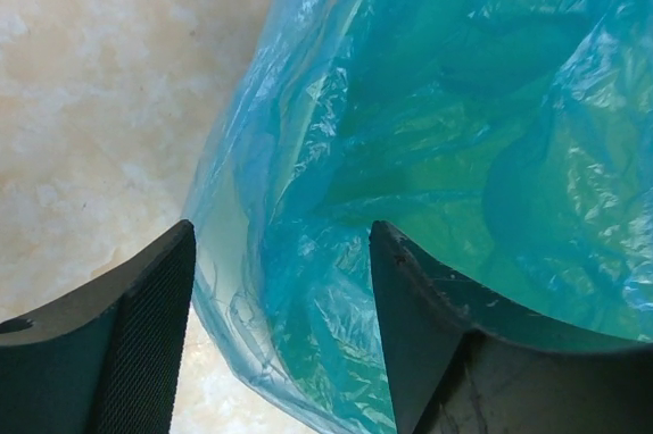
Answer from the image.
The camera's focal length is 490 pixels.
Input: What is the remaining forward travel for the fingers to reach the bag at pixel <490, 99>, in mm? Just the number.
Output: 152
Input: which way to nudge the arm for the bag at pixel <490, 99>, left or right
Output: right
